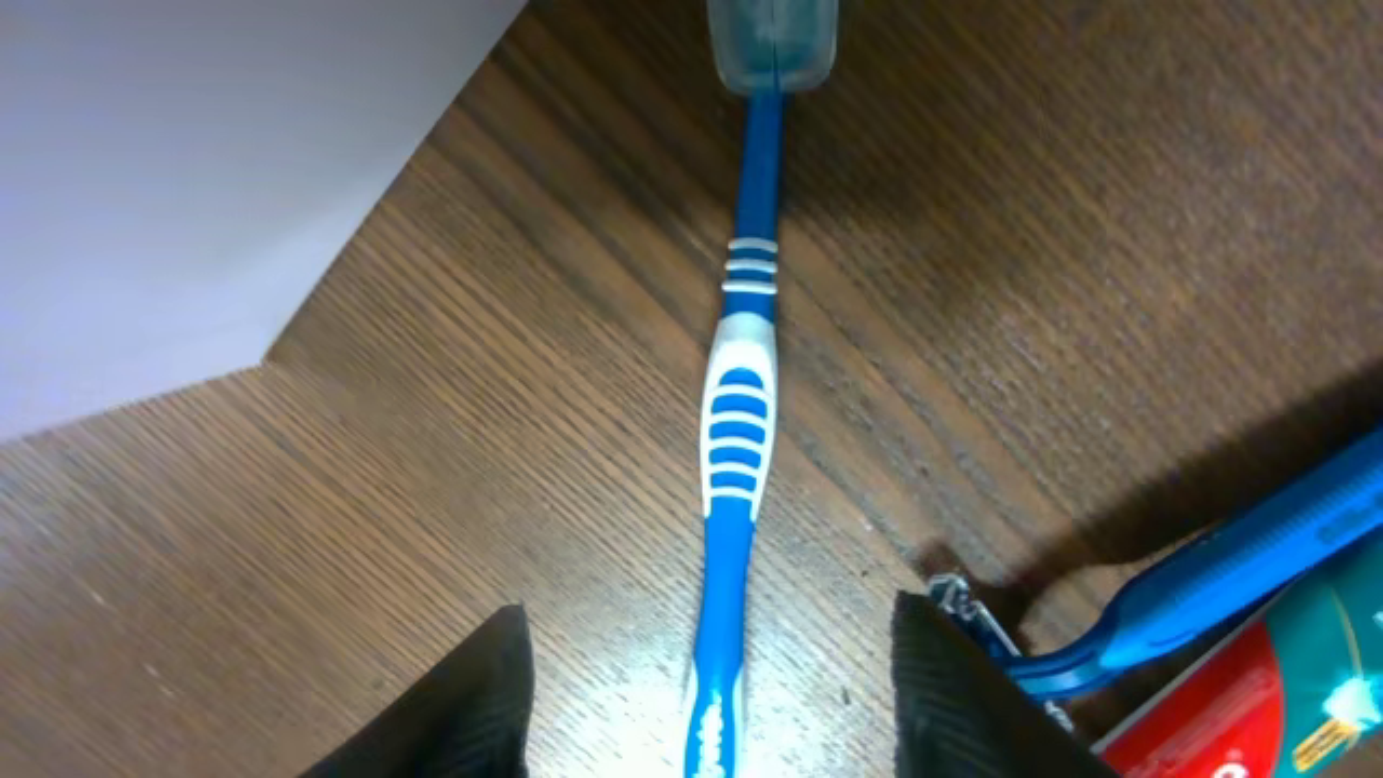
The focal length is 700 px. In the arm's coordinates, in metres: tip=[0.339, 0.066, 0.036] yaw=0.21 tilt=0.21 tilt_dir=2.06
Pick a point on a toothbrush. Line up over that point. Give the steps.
Toothbrush: at (737, 396)
Spot straight below the gripper: (697, 529)
Gap right in the picture ≈ 0.007 m
Gap up in the picture ≈ 0.027 m
Picture right, in the arm's axes = (cos(yaw), sin(yaw)) = (cos(0.21), sin(0.21)) = (0.978, 0.208)
Picture up, in the arm's axes = (-sin(yaw), cos(yaw)) = (-0.208, 0.978)
Move = gap right × picture right + gap up × picture up = 0.007 × (0.978, 0.208) + 0.027 × (-0.208, 0.978) = (0.001, 0.028) m
Goal = tip + move = (0.339, 0.066) + (0.001, 0.028) = (0.340, 0.094) m
Length of the move = √(0.001² + 0.028²) = 0.028 m
Lined up to begin with (within 0.02 m)? 0.028 ≥ 0.02, so no
